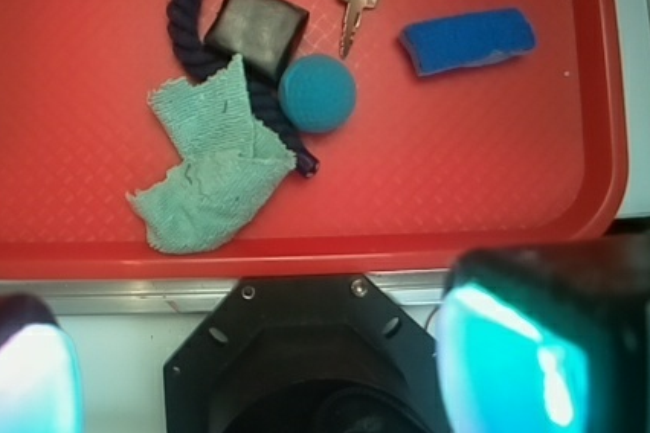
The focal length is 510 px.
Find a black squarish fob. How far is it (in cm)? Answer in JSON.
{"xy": [254, 26], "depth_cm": 26.7}
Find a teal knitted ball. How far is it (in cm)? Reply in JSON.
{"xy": [319, 95], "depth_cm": 25.8}
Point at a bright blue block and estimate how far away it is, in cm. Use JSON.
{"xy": [467, 38], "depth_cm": 27.6}
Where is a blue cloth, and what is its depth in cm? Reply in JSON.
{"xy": [205, 176], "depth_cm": 26.1}
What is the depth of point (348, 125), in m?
0.290
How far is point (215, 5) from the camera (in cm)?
29.0
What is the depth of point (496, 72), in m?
0.295
